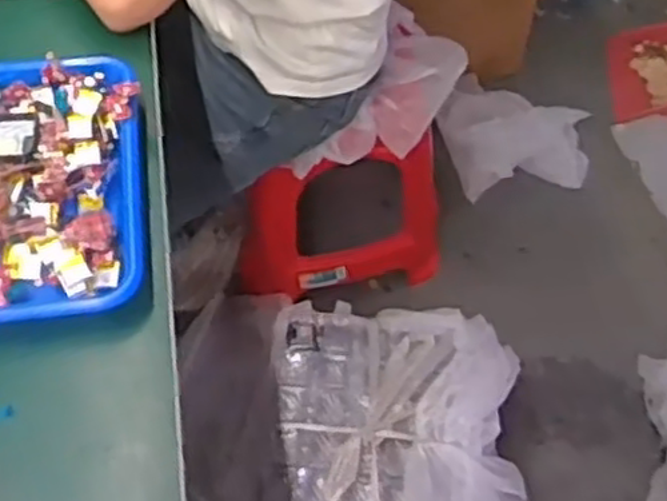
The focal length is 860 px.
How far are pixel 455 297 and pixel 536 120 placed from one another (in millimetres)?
380

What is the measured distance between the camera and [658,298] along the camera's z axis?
1405 mm

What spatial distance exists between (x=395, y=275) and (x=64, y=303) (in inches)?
36.37

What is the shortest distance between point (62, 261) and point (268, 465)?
50.7 cm

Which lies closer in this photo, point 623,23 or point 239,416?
point 239,416

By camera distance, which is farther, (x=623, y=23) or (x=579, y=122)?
(x=623, y=23)

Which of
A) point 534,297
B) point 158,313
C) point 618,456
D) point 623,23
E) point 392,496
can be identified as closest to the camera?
point 158,313

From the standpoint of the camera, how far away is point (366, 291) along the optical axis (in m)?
1.462

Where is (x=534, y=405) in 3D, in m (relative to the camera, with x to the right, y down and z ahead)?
(0.320, 0.244, 1.348)

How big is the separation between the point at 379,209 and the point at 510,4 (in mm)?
459

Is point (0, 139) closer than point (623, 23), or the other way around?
point (0, 139)

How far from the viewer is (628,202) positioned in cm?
154.5

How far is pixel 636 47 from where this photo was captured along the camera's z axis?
1726 millimetres

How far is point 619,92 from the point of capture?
5.482 ft

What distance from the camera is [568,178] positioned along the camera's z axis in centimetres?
155.8

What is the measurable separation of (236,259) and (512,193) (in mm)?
527

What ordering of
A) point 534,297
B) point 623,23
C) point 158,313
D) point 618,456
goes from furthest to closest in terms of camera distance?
1. point 623,23
2. point 534,297
3. point 618,456
4. point 158,313

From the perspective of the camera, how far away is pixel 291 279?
1.352 m

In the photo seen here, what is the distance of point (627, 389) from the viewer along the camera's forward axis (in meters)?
1.333

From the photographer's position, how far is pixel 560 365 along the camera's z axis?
1.374 meters

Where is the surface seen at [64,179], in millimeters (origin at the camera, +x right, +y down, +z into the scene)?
(-201, -54, 657)

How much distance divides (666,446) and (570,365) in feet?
0.631

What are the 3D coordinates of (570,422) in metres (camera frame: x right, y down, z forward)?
(0.372, 0.268, 1.328)
